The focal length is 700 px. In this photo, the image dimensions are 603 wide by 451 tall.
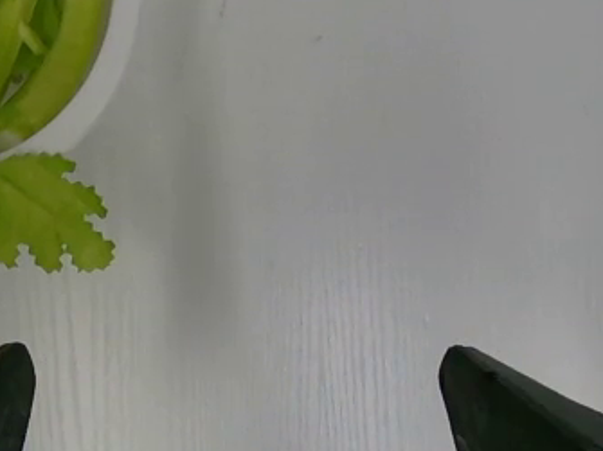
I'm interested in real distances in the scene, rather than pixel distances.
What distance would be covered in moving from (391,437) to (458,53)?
185 millimetres

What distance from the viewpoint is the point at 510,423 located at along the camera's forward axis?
11.5 cm

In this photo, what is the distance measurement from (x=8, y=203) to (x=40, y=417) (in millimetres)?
126

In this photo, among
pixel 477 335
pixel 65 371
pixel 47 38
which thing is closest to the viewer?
pixel 47 38

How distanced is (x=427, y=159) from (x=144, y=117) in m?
0.133

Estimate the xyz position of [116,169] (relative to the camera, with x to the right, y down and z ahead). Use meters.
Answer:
(-0.085, -0.025, 0.317)

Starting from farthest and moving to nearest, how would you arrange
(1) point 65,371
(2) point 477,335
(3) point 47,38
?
(2) point 477,335
(1) point 65,371
(3) point 47,38

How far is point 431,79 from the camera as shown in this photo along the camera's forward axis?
0.341m

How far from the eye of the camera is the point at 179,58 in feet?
1.062

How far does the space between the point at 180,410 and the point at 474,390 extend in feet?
0.695

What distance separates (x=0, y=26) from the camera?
0.868 feet

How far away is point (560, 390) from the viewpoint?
343mm

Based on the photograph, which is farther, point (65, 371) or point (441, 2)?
point (441, 2)

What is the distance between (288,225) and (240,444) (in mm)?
105

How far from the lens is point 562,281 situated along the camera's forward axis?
0.345 metres

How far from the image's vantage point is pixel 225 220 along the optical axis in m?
0.324

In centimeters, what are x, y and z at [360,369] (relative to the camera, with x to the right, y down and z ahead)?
(2.8, 6.8, 32.9)

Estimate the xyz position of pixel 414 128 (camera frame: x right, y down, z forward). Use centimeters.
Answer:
(5.3, -4.5, 33.8)

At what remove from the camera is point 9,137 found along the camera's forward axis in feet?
0.783

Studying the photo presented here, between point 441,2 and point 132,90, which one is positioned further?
point 441,2

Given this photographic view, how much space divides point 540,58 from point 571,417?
0.913 feet

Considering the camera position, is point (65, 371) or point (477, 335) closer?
point (65, 371)

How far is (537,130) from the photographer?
34.7 cm
